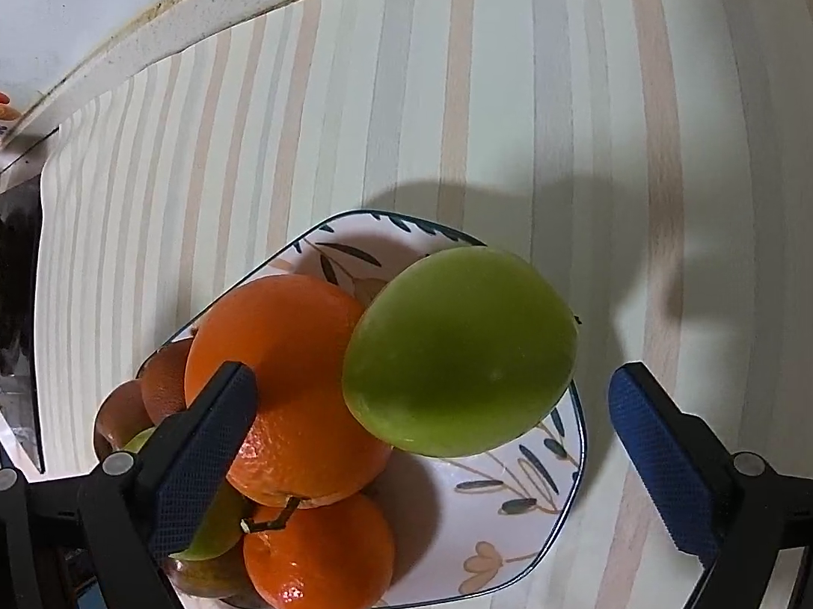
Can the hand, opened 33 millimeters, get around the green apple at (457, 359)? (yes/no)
no

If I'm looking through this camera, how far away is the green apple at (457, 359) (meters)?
0.098 meters

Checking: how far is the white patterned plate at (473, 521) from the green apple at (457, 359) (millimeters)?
100 millimeters

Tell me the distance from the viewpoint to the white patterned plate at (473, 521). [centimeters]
15.4 centimeters

